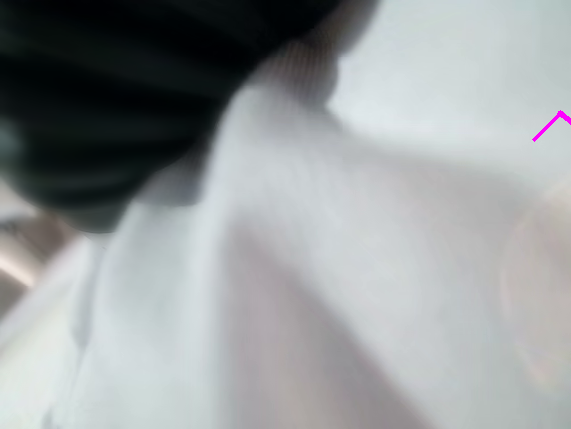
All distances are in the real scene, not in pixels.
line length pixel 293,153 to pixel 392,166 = 2.4 centimeters
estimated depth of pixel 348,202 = 6.8 centimeters
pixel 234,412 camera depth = 6.4 centimeters
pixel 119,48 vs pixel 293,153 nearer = pixel 119,48
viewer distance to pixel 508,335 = 5.5 centimeters
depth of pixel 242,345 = 6.8 centimeters
